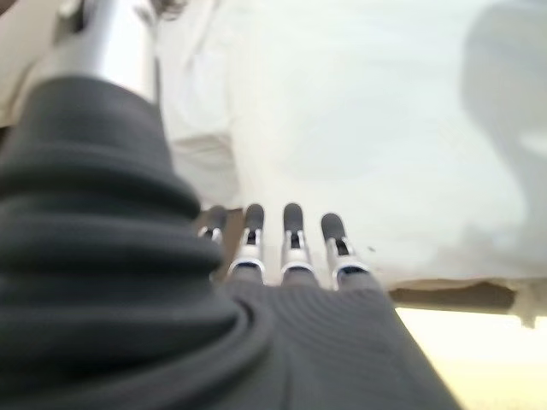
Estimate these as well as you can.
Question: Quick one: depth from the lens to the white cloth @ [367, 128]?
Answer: Somewhere near 298 mm.

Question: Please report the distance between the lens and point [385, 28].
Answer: It's 319 mm away.

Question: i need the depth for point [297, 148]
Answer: It's 331 mm away.

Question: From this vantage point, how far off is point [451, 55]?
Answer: 278 mm.

